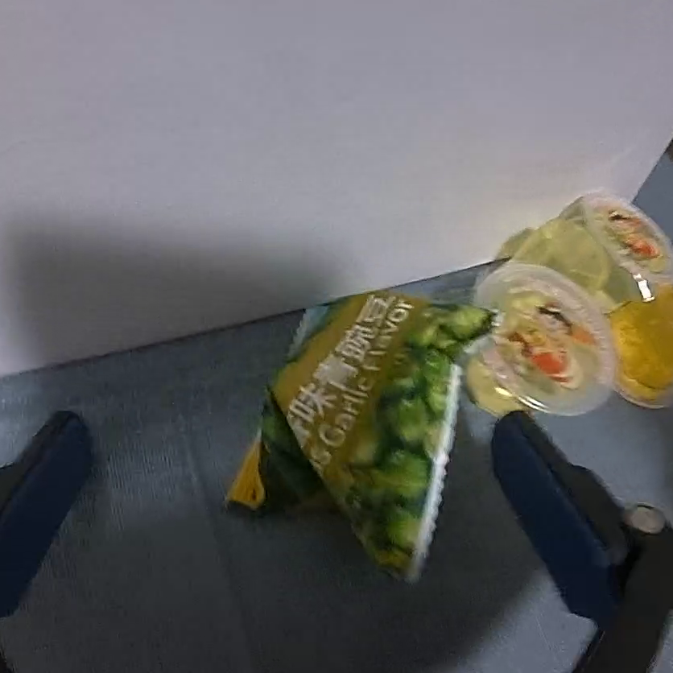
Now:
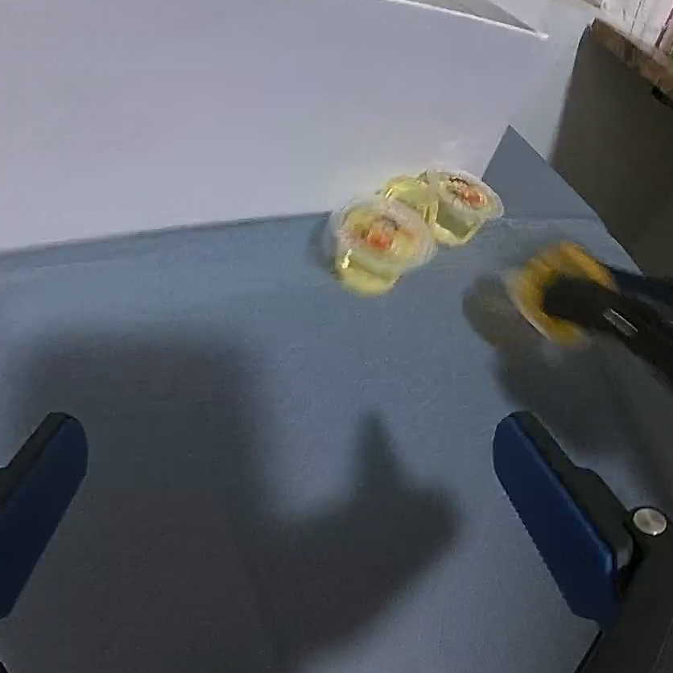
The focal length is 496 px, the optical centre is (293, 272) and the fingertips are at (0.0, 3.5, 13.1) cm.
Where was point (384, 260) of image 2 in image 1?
[561, 393]
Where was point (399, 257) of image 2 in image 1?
[580, 383]
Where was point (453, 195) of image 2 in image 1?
[621, 248]
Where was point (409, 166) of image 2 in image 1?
[556, 197]
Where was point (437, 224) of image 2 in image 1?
[607, 297]
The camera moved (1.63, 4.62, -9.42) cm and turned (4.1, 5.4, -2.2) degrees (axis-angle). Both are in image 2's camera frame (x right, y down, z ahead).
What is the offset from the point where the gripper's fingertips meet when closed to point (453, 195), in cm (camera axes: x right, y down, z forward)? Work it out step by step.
In image 1: (621, 248)
Lens distortion: too large to triangulate
Depth by eye ≈ 24.8 cm
Right of the camera ≈ 8.4 cm
Down from the camera ≈ -4.0 cm
Offset = (right, down, depth) - fingertips = (8.4, -4.0, 24.8) - (0.0, 3.5, 13.1) = (8.4, -7.5, 11.7) cm
Would closing now pinch that exact spot? no
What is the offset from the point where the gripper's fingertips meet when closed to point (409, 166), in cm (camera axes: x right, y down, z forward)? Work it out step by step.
In image 1: (556, 197)
Lens distortion: too large to triangulate
Depth by eye ≈ 25.8 cm
Right of the camera ≈ 6.2 cm
Down from the camera ≈ -5.7 cm
Offset = (right, down, depth) - fingertips = (6.2, -5.7, 25.8) - (0.0, 3.5, 13.1) = (6.2, -9.2, 12.7) cm
Would closing now pinch that exact spot? no
